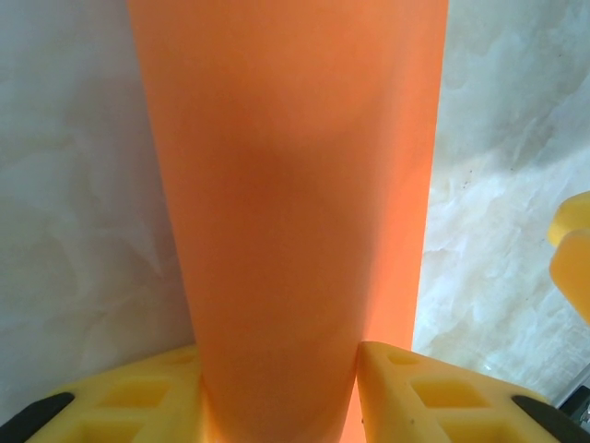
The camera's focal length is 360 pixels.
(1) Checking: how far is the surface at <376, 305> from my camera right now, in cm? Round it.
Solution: about 12cm
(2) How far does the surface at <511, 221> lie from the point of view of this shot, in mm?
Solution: about 156mm
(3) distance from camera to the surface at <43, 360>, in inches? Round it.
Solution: about 3in
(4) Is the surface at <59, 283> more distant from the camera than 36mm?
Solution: yes
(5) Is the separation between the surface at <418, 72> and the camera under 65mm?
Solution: no
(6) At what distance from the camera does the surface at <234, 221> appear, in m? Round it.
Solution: about 0.06m
